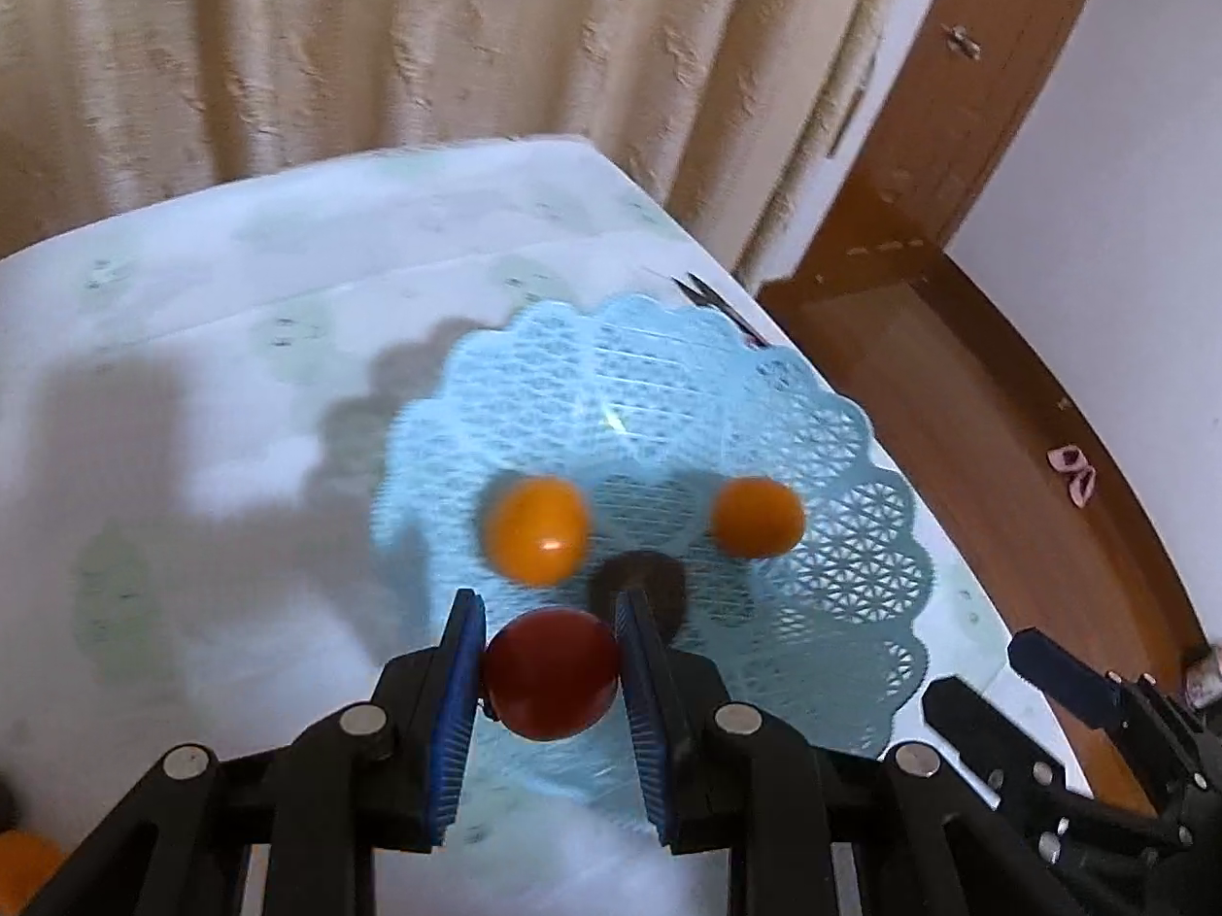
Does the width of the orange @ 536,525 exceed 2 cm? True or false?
true
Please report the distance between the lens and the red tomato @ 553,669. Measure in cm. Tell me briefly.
11.0 cm, roughly.
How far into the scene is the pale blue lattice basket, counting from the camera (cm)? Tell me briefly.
Approximately 27.4 cm.
